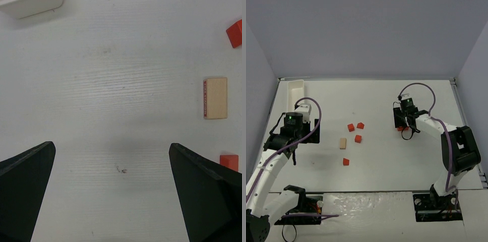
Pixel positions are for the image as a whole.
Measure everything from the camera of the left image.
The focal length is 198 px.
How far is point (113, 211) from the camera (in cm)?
31.9
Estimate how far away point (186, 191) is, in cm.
11.5
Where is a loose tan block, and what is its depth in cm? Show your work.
Location: (216, 98)
Edge pixels: (215, 77), (215, 119)
Apparent size = 119 - 77 = 42 px
Real size: about 6.0 cm
Depth = focal length * real size / apparent size = 198 * 6.0 / 42 = 28.3 cm
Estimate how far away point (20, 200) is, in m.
0.098
